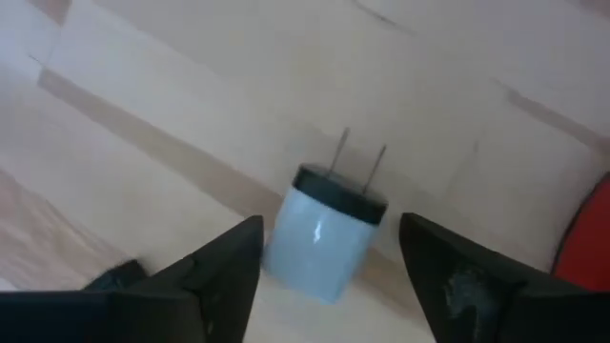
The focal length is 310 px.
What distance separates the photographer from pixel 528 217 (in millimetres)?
108

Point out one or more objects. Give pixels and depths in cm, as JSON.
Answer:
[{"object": "white plug adapter", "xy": [326, 241], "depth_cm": 9.1}]

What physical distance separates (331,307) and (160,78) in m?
0.119

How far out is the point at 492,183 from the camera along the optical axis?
109 mm

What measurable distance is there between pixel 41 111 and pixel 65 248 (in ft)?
0.213

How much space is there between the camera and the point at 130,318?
3.8 cm

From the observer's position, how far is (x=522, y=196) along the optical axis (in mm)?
108

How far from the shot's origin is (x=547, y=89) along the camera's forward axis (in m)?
0.105

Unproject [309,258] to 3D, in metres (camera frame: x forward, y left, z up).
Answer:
(0.092, -0.001, -0.025)

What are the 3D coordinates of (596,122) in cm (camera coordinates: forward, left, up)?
(10.3, -9.8, 1.8)

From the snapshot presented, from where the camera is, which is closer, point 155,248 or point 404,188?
point 404,188

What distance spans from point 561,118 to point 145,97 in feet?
0.527

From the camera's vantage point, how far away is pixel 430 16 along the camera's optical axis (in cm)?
11.0

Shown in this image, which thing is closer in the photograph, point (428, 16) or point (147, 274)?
point (428, 16)

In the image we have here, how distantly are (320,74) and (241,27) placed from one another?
0.038 m

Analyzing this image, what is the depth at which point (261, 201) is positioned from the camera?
0.125 m

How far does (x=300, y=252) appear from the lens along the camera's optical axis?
9.2 centimetres
